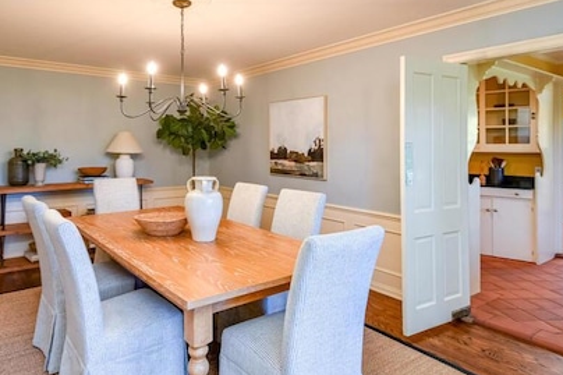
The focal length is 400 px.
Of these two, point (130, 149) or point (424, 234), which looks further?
point (130, 149)

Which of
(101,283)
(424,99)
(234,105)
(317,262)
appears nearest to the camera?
(317,262)

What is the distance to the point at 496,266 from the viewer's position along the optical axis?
474 cm

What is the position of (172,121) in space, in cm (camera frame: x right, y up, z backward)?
(-138, 83, -481)

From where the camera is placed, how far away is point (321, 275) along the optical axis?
1.48 m

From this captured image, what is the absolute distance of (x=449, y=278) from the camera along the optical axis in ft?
10.4

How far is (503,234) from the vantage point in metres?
5.05

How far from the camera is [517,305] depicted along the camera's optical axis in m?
3.63

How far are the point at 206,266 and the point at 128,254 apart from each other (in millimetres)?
467

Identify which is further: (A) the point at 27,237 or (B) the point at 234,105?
(B) the point at 234,105

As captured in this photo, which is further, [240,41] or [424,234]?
[240,41]

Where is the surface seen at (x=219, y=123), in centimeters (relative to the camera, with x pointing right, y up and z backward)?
(-80, 82, -493)

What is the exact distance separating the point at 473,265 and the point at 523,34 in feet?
6.52

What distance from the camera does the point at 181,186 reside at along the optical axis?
5.54 meters

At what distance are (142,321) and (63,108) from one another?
3500 mm

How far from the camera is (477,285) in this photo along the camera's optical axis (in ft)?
12.7

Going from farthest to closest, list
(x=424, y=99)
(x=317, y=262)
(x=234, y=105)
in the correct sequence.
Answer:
(x=234, y=105), (x=424, y=99), (x=317, y=262)

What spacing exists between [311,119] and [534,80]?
8.98 ft

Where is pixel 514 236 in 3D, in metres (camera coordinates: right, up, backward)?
(2.60, -0.51, -4.97)

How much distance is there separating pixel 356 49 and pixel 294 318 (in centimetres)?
284

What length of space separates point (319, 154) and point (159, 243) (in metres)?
2.19

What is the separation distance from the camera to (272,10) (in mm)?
2759

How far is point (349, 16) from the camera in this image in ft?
9.65
